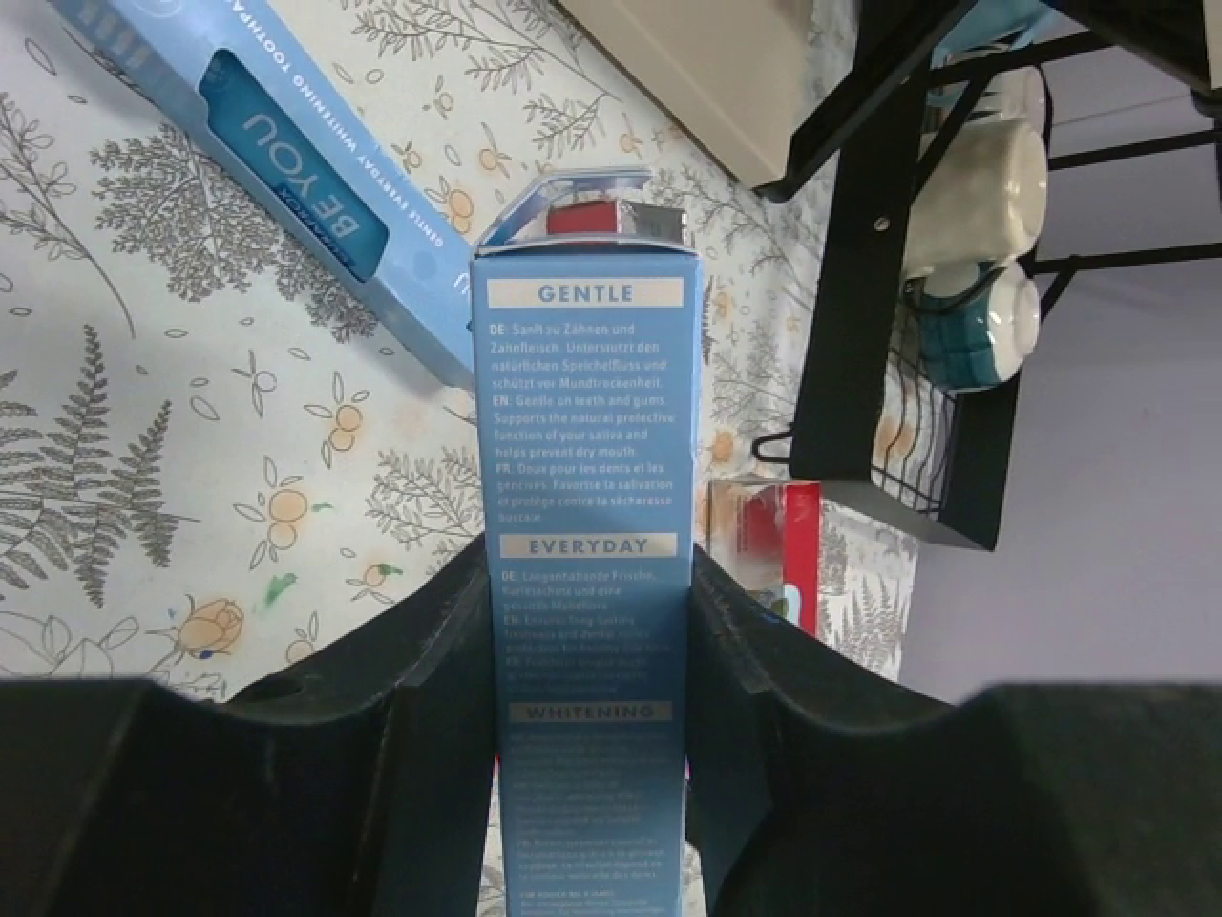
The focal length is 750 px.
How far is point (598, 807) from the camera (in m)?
0.128
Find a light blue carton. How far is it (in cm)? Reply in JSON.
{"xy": [587, 319], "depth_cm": 10.3}
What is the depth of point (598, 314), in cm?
10.3
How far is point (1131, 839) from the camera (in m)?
0.030
